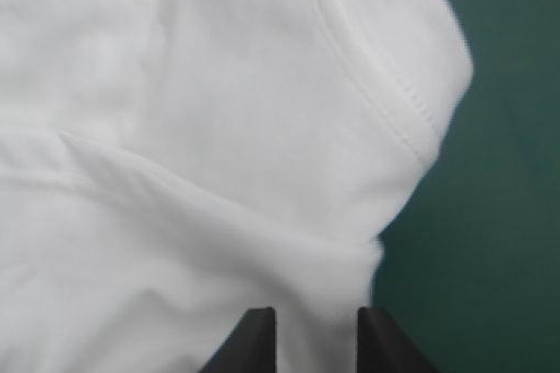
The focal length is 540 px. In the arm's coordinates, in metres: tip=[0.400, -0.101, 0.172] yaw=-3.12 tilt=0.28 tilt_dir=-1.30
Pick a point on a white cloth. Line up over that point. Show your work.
White cloth: pixel (194, 144)
Where the gripper would land: (320, 294)
Error right in the picture ≈ -0.046 m
Error up in the picture ≈ 0.046 m
Picture right, in the arm's axes = (cos(yaw), sin(yaw)) = (cos(-3.12), sin(-3.12)) = (-1.000, -0.022)
Picture up, in the arm's axes = (-sin(yaw), cos(yaw)) = (0.022, -1.000)
Move = error right × picture right + error up × picture up = -0.046 × (-1.000, -0.022) + 0.046 × (0.022, -1.000) = (0.047, -0.045) m
New position = tip + move = (0.400, -0.101) + (0.047, -0.045) = (0.447, -0.146) m
Length of the move = √(0.047² + (-0.045)²) = 0.065 m
Lined up before the move (within 0.02 m)? 0.065 ≥ 0.02, so no
